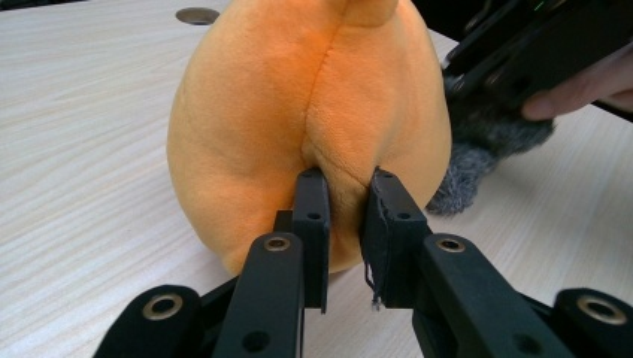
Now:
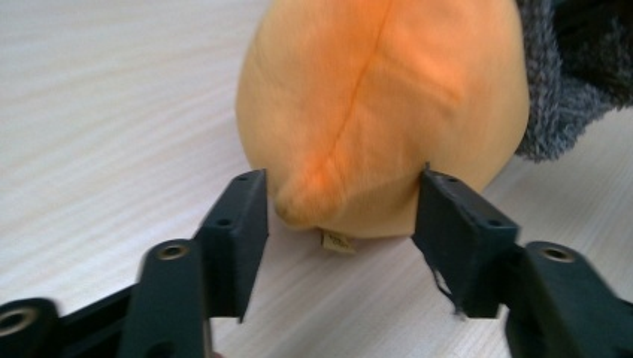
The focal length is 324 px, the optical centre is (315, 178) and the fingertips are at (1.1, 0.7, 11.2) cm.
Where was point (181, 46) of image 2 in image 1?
[122, 81]
